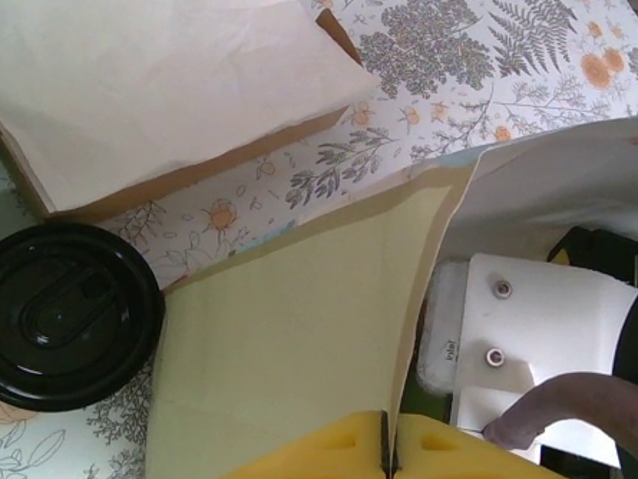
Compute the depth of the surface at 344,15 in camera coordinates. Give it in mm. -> 450 millimeters
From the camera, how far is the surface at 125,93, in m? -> 0.314 meters
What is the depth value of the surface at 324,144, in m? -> 0.408 meters
